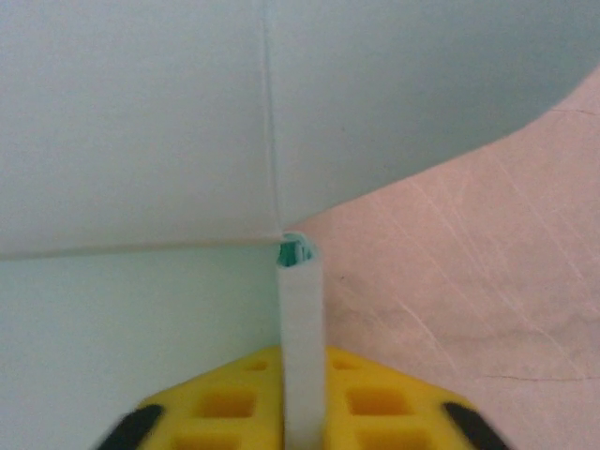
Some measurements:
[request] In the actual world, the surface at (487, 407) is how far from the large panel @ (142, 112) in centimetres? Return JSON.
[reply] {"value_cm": 12.5}
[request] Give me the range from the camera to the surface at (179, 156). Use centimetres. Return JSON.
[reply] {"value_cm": 9.4}
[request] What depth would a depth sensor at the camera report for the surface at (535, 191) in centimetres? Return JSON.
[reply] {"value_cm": 10.1}
